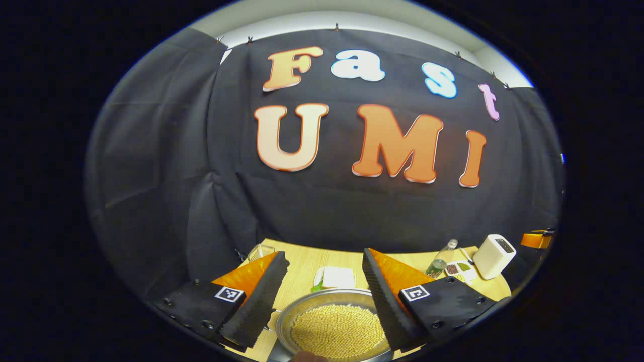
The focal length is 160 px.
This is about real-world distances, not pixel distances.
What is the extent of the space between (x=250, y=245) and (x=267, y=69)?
1020mm

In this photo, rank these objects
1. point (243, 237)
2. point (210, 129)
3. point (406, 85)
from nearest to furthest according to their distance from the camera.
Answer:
point (406, 85)
point (210, 129)
point (243, 237)

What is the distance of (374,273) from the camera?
90mm

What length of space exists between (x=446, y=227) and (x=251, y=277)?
0.80 m

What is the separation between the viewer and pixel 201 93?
19.76 inches

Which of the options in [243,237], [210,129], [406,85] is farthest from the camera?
[243,237]

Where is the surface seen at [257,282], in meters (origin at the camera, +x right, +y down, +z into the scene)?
(-0.039, 0.069, 0.076)

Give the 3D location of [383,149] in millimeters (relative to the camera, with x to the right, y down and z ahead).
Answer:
(218, -140, 526)

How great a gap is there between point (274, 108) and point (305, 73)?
203 mm

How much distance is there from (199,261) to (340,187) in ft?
2.68

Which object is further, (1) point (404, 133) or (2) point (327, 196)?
(2) point (327, 196)

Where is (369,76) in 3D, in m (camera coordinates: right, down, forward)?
(0.177, -0.446, 0.446)

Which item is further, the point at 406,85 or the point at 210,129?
the point at 210,129

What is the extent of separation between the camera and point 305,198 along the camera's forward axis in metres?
0.66

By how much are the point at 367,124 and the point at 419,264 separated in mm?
645

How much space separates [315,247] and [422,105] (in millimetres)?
847

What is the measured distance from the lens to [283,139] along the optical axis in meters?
0.61

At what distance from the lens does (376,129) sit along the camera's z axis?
0.51 meters

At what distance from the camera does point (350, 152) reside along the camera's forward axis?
0.56m

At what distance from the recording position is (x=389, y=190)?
0.56 metres

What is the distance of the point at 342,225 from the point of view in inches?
26.07

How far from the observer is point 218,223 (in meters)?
0.72

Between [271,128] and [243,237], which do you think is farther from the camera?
[243,237]
